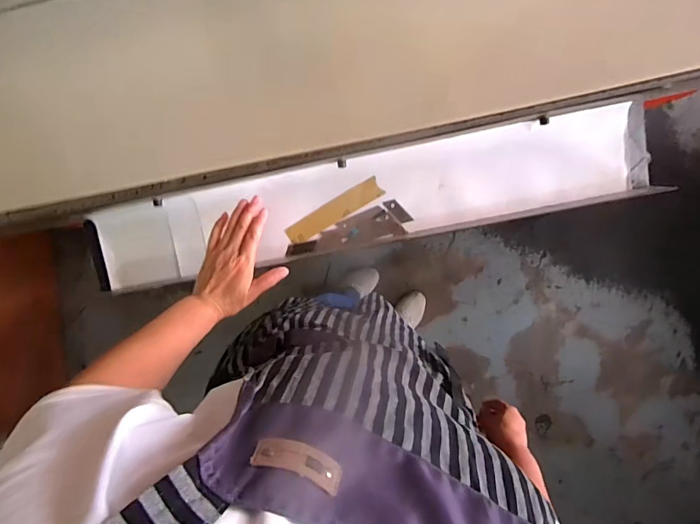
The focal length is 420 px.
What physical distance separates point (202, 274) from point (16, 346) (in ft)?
4.094

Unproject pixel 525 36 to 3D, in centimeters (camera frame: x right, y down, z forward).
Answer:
(30.4, -39.0, 72.5)

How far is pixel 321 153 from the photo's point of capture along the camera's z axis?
55.0 centimetres

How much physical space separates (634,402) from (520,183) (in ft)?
3.865

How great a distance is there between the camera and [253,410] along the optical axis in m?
0.285

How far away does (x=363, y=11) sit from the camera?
29.39 inches

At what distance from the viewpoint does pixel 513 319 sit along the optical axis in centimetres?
139.3

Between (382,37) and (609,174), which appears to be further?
(382,37)

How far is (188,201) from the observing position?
2.080ft

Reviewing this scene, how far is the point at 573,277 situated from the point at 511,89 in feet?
2.669

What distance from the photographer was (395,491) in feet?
0.862

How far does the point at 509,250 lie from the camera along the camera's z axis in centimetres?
138.0

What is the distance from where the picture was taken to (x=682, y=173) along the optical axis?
1.326 m

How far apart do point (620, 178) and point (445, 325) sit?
0.883 m

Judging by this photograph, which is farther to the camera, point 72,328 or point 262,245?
point 72,328

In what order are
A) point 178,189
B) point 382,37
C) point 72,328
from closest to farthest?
point 178,189 → point 382,37 → point 72,328

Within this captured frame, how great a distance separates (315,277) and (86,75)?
0.905 m

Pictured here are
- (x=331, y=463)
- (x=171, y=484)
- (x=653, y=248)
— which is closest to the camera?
(x=171, y=484)

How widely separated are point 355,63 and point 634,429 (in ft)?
4.681

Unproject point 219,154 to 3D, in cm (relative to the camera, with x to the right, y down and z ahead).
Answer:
(-25.4, -20.9, 81.5)

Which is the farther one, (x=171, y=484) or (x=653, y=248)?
(x=653, y=248)

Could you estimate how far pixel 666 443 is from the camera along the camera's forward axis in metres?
1.366

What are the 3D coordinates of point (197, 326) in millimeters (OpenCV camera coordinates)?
(-190, 81, 521)
